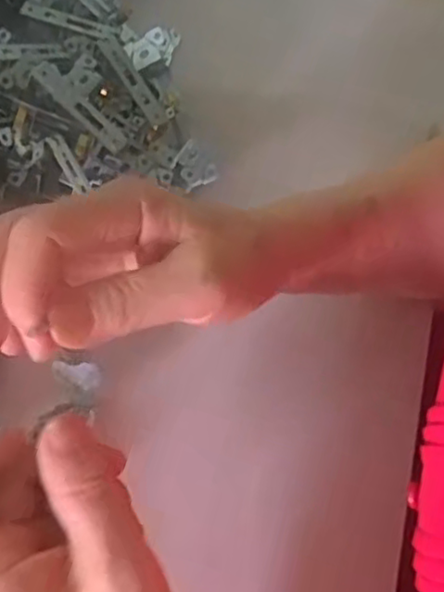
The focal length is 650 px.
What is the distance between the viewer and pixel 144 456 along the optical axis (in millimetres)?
379

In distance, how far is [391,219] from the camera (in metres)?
0.349

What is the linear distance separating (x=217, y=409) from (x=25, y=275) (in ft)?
0.615

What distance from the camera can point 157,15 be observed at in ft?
1.556

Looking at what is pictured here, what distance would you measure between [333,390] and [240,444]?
0.065 metres

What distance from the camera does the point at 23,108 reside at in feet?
1.260

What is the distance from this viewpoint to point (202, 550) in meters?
0.368

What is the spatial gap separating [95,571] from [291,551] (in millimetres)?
169

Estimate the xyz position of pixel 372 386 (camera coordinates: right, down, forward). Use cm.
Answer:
(8.9, 5.5, 39.7)

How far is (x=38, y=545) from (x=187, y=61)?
34.9cm

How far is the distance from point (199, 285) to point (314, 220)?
101mm

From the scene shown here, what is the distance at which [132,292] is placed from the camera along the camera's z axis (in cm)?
24.6

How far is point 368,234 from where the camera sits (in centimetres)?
34.7

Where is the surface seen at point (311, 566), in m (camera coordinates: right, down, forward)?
(0.050, 0.154, 0.373)

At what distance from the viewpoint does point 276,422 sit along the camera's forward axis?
395 mm

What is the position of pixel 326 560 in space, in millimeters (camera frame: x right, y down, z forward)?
(59, 151, 376)

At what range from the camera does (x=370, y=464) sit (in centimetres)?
39.4
